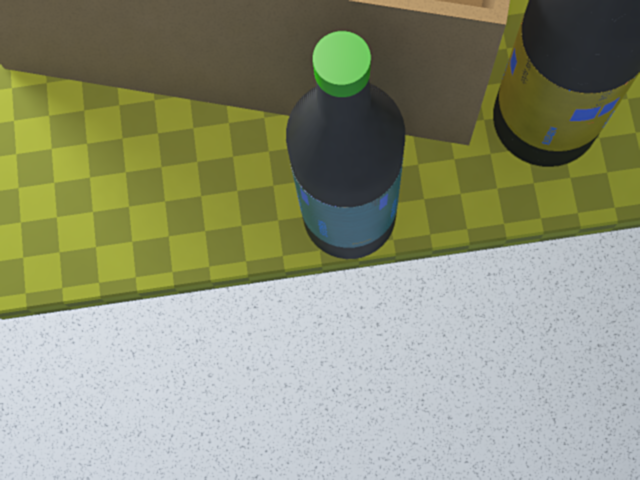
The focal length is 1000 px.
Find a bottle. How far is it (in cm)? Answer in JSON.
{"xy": [346, 152], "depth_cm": 59.6}
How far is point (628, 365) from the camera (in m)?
1.699
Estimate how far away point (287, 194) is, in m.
0.821
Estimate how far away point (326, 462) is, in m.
1.681
